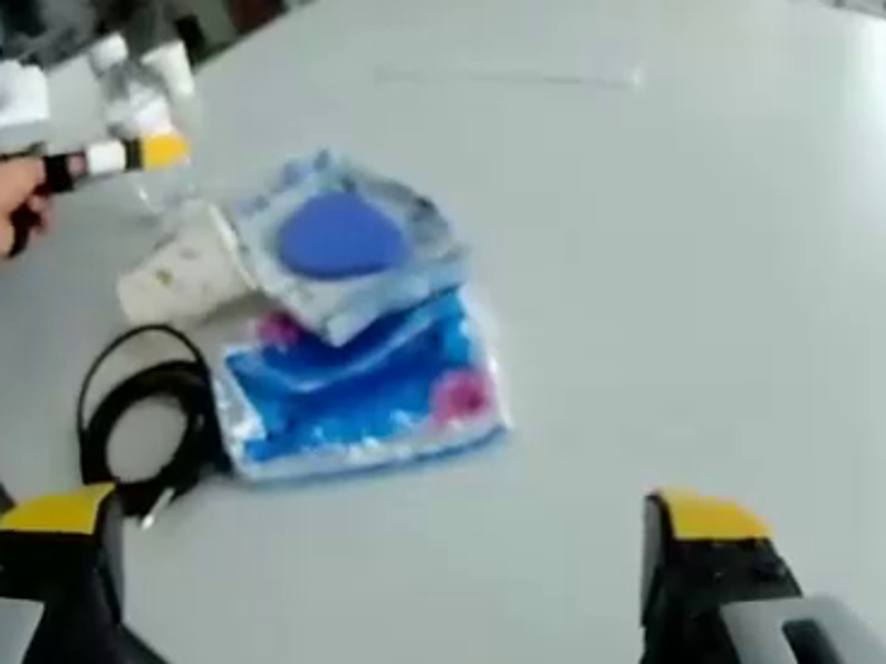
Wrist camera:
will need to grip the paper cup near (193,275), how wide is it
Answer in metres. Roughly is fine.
It's about 0.05 m across.
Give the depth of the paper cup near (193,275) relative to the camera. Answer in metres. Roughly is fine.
Somewhere near 0.30 m.
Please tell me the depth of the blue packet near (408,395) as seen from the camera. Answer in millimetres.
245 mm from the camera.
